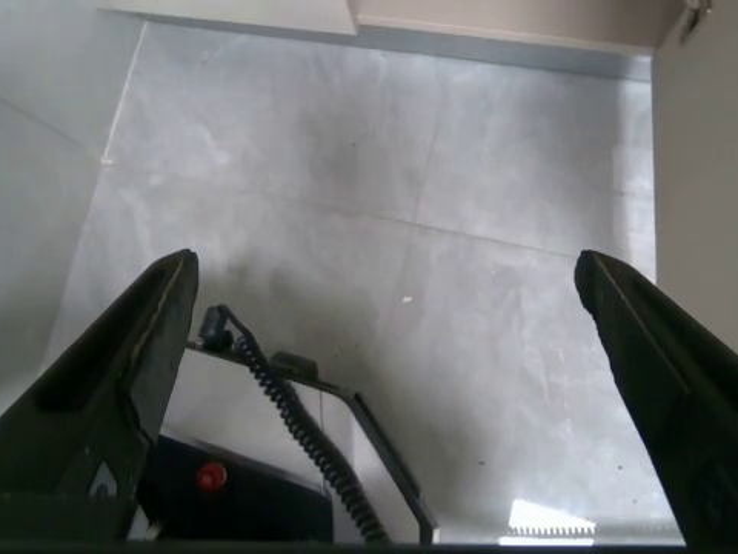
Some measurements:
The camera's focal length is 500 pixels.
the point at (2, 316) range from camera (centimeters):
77.6
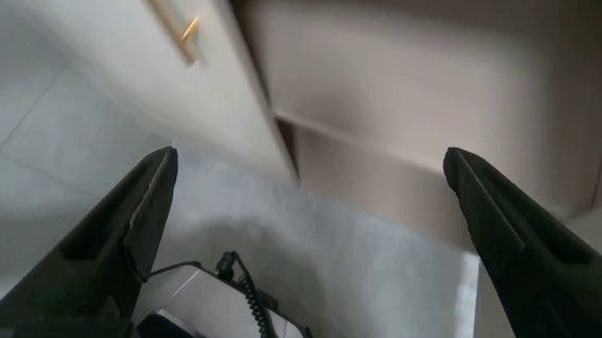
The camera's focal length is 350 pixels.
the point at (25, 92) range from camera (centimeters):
65.1
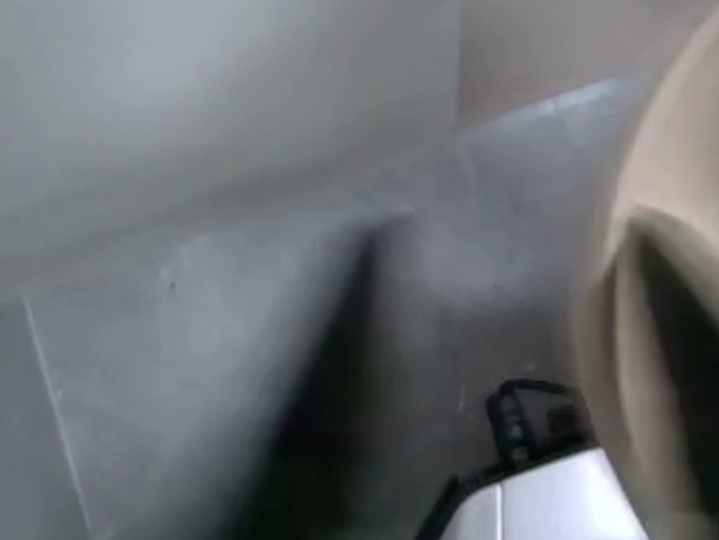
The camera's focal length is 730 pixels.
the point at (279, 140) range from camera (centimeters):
49.9
